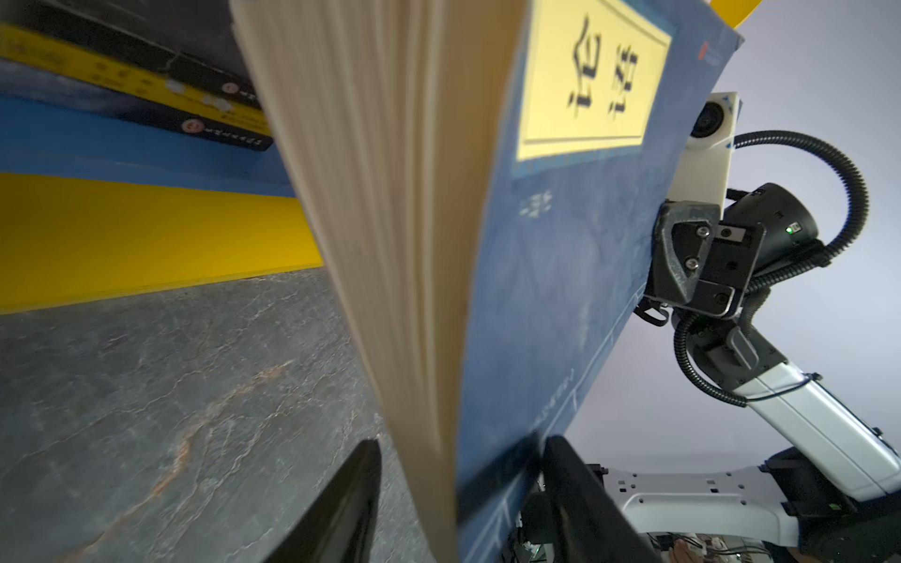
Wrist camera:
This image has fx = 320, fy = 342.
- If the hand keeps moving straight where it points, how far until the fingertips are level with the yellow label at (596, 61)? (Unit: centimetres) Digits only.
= 1.4
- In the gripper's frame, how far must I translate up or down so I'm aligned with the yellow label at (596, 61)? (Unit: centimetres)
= up by 9.5
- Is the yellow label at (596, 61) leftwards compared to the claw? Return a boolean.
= false
